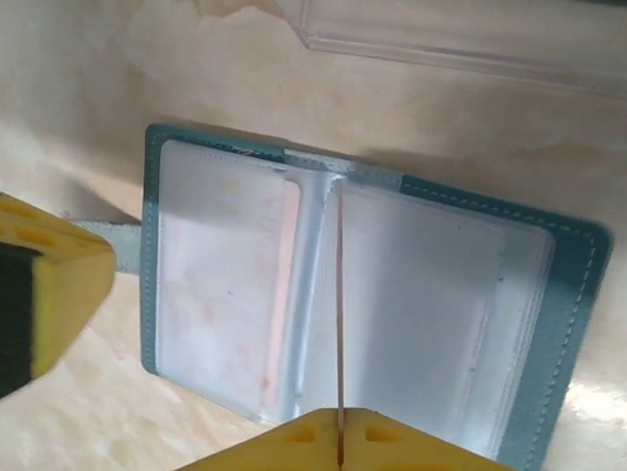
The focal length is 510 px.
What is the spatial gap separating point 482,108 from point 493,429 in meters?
0.093

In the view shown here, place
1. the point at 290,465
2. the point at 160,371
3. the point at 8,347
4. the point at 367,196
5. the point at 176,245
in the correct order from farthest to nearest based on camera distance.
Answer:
the point at 160,371 → the point at 176,245 → the point at 367,196 → the point at 8,347 → the point at 290,465

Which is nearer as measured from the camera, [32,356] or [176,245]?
[32,356]

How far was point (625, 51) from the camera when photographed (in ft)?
0.395

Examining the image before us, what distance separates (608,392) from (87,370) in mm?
218

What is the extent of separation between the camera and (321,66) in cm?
15.7

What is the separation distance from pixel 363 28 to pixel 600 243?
9.0 cm

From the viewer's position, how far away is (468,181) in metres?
0.144

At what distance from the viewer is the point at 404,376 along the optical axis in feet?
0.495

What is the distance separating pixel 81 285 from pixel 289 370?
0.240ft

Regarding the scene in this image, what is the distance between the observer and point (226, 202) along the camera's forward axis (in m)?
0.174

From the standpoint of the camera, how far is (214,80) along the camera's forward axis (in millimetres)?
176

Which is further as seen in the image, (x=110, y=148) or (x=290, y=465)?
(x=110, y=148)

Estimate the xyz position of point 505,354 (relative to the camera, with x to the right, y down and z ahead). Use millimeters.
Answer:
(55, 34, 140)

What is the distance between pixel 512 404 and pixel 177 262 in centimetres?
12.4

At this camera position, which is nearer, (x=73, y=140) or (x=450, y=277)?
(x=450, y=277)

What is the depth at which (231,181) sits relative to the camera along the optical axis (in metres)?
0.171

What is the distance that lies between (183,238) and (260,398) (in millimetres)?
65

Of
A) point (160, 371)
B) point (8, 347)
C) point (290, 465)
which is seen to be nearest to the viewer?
point (290, 465)

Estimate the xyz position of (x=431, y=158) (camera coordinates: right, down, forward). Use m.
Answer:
(0.035, -0.023, 0.148)

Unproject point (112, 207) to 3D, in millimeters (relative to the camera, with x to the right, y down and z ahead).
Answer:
(-82, -12, 211)

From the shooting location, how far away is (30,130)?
224 millimetres

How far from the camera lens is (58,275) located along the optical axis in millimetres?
127
